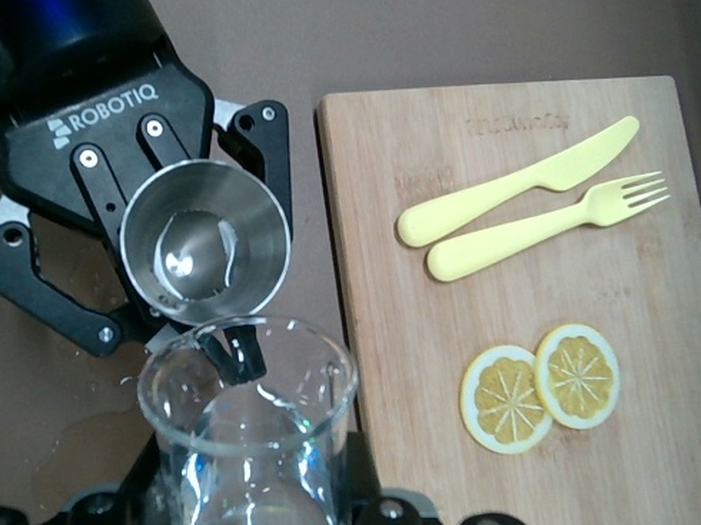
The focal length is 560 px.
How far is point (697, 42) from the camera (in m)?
0.38
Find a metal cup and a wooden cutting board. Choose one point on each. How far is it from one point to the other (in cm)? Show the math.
Metal cup: at (205, 229), depth ~ 17.8 cm
Wooden cutting board: at (641, 497), depth ~ 31.8 cm
Offset across the image ~ 27.2 cm
Depth offset = 31.8 - 17.8 = 14.0 cm
Distance = sqrt(offset across the image**2 + depth offset**2) = sqrt(27.2**2 + 14.0**2) = 30.6 cm
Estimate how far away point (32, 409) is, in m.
0.28
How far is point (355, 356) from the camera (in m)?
0.30
